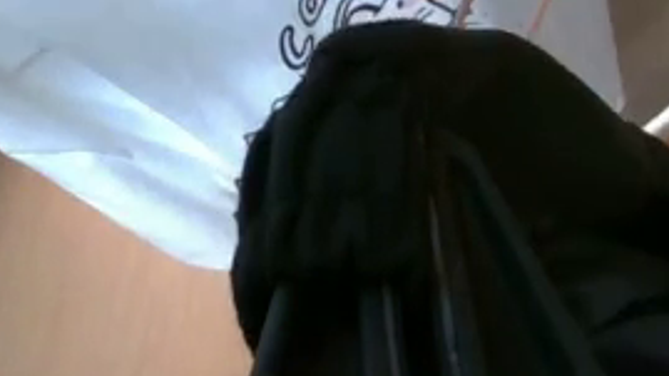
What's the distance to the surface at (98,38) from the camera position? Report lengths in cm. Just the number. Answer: 47.8
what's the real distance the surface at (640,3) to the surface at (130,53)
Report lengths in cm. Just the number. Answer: 69.0
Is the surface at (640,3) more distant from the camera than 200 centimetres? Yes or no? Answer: no
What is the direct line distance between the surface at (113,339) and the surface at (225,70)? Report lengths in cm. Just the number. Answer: 114.0
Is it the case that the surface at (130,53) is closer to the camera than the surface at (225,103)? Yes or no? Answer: yes
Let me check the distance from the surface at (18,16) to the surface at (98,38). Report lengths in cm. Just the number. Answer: 5.0
